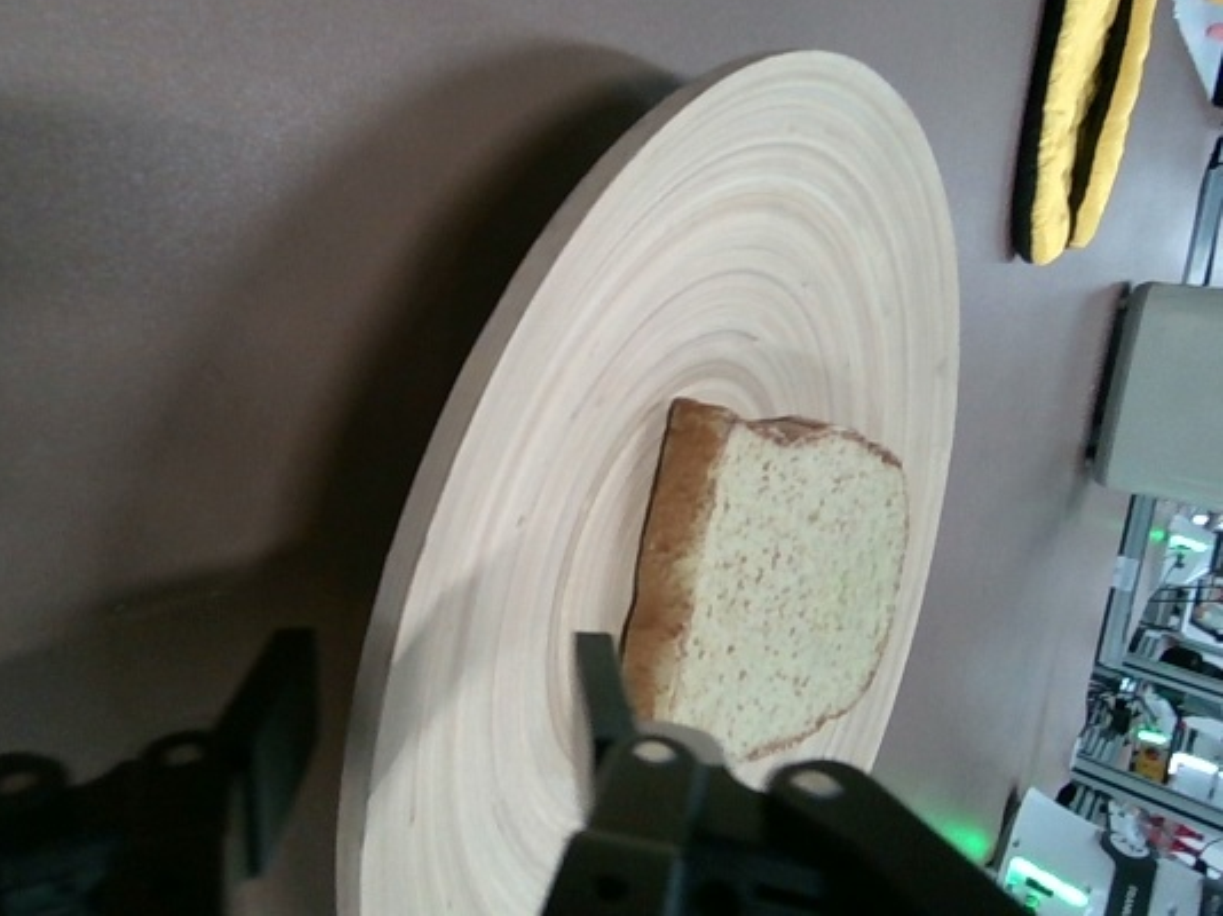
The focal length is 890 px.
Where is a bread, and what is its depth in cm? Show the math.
Position in the image: (788, 585)
Edges: (733, 754), (800, 420)
Apparent size = √((800 − 733)² + (754 − 420)²) = 341 px
Physical size ≈ 10.8 cm
Depth = focal length × physical size ÷ apparent size = 890 × 10.8 ÷ 341 = 28.2 cm
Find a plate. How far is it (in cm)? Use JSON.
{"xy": [766, 275], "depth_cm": 26.6}
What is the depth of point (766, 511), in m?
0.270
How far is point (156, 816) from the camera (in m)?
0.101
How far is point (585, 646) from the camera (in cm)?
15.6
